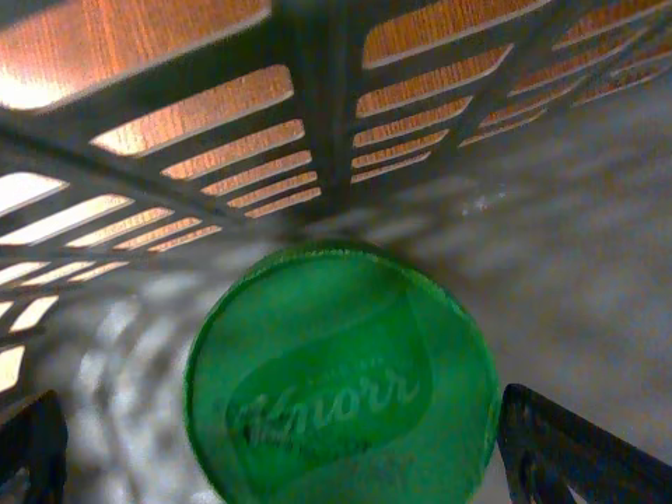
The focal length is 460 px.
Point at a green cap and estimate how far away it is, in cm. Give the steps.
Location: (343, 392)
Opposite edges: (186, 371), (494, 374)
Size in the image = √((494 − 186)² + (374 − 371)²) = 308 px
Physical size ≈ 6.3 cm
Distance from the camera = focal length × physical size / size in the image = 460 × 6.3 / 308 = 9.4 cm
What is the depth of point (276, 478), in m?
0.094
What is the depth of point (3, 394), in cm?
16.6
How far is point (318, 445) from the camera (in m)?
0.093
